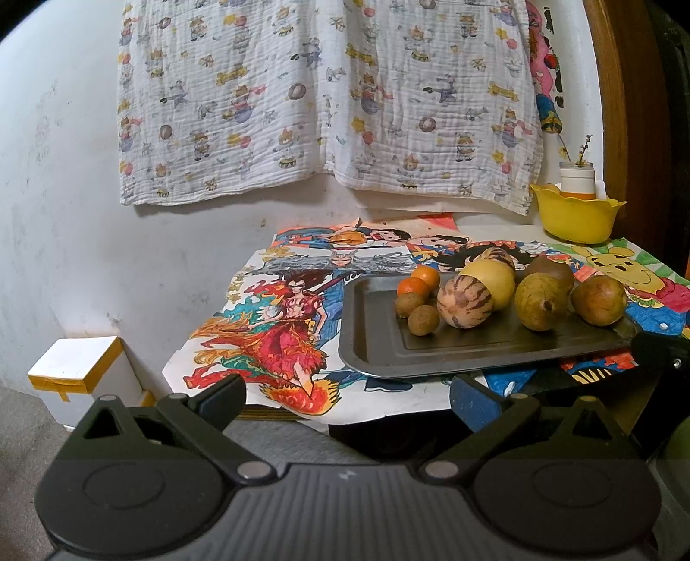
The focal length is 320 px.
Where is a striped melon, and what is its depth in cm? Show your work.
Pixel: (463, 302)
Opposite edges: (445, 321), (483, 283)
Apparent size = √((483 - 445)² + (321 - 283)²) = 54 px
Real size ≈ 4.8 cm
Depth = focal length × real size / apparent size = 320 × 4.8 / 54 = 28.4 cm
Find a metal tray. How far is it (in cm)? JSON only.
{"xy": [377, 343], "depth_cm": 27.5}
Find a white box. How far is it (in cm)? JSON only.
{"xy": [77, 370], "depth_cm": 63.2}
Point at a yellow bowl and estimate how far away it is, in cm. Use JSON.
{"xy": [571, 219], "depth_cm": 48.3}
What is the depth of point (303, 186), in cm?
63.0
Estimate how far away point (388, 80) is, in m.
0.514
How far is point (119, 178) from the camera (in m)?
0.597
